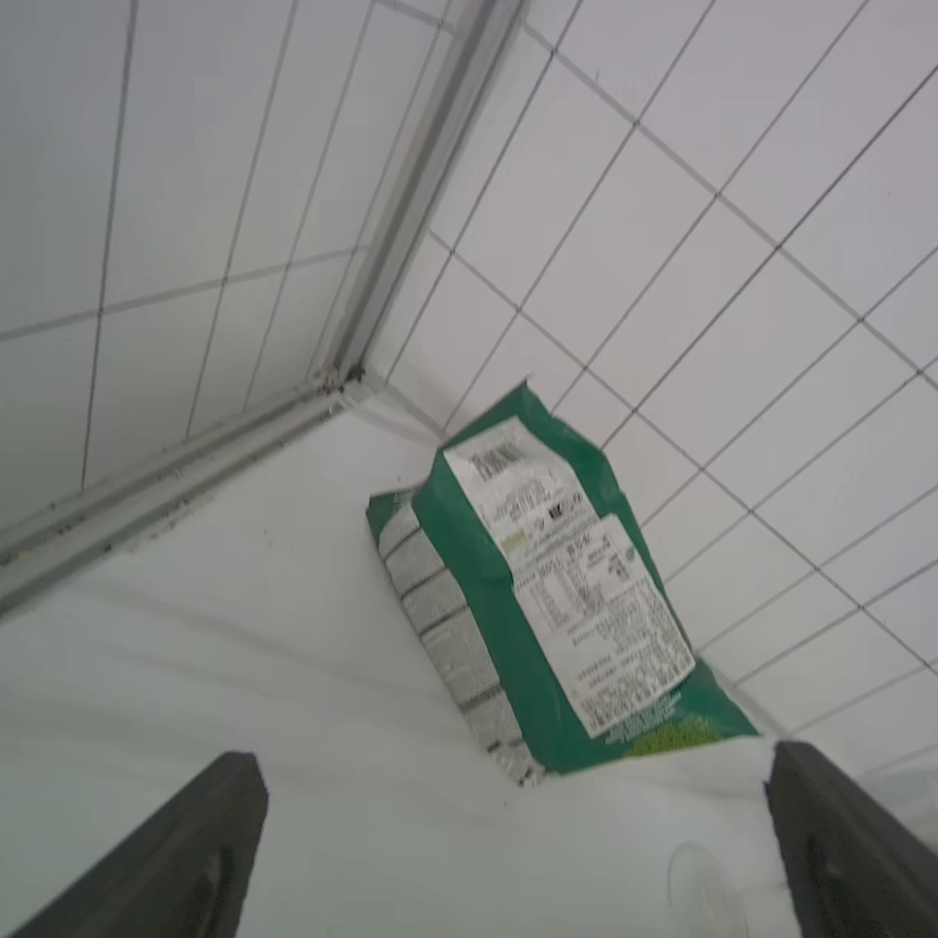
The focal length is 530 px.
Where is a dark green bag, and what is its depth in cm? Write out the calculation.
Pixel: (513, 549)
Opposite edges: (438, 669), (649, 554)
Size in pixels = √((649 - 438)² + (669 - 554)²) = 240 px
Actual size ≈ 14.6 cm
Distance = focal length · actual size / size in pixels = 530 · 14.6 / 240 = 32.2 cm
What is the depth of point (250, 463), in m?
0.395
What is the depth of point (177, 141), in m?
0.259
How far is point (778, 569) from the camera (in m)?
0.468
